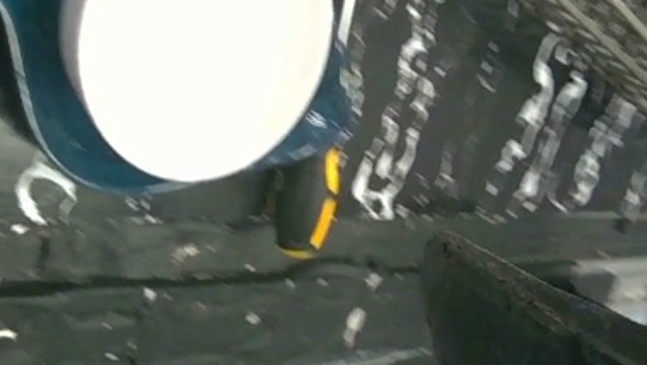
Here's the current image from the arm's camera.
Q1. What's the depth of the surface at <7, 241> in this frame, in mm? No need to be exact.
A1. 315

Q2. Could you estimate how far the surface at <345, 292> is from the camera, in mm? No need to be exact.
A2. 484

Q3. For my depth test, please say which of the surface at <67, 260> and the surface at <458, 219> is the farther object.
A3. surface at <458, 219>

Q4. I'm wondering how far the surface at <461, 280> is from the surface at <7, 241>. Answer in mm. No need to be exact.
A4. 246

